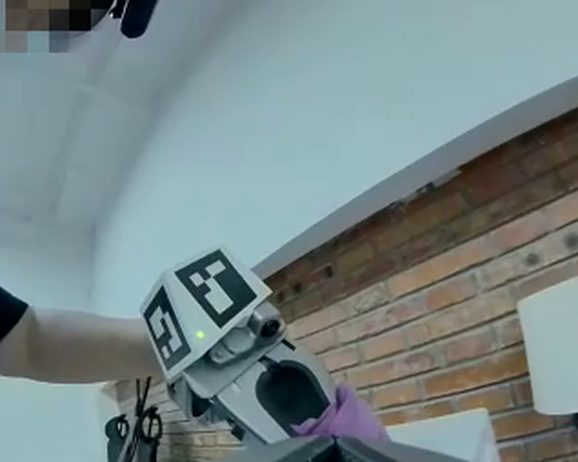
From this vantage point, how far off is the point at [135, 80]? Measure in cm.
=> 175.5 centimetres.
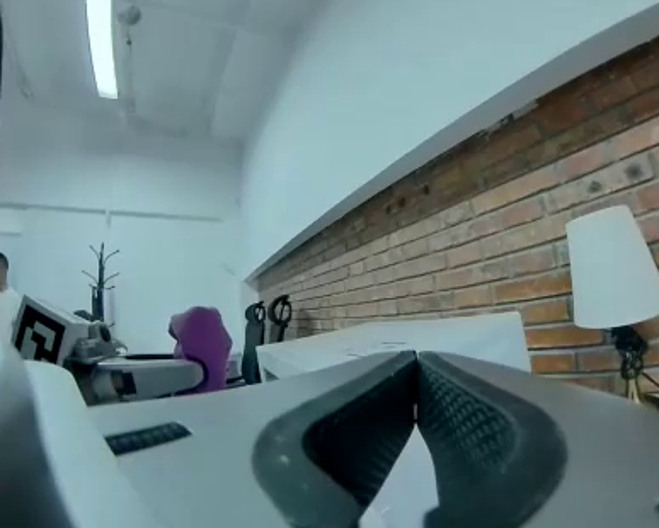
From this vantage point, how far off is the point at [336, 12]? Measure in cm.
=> 105.6 centimetres.
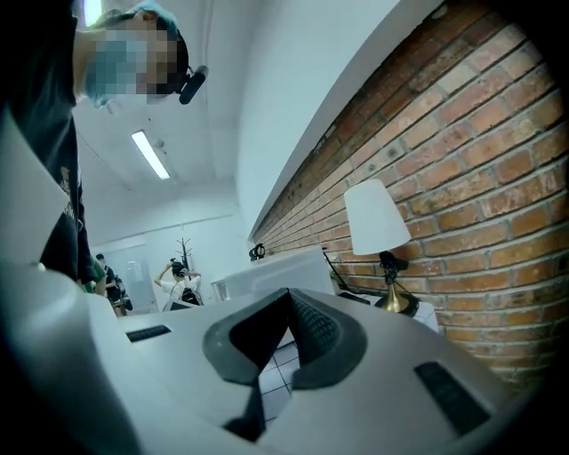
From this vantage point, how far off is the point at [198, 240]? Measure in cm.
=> 273.1 centimetres.
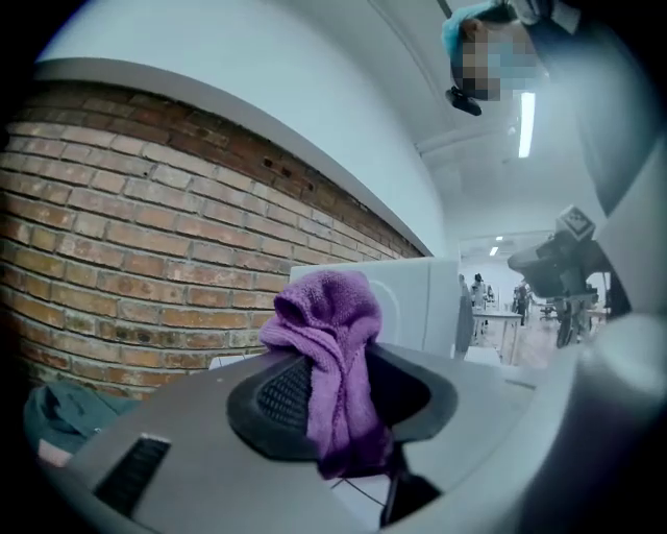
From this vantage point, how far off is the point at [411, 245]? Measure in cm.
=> 145.1 centimetres.
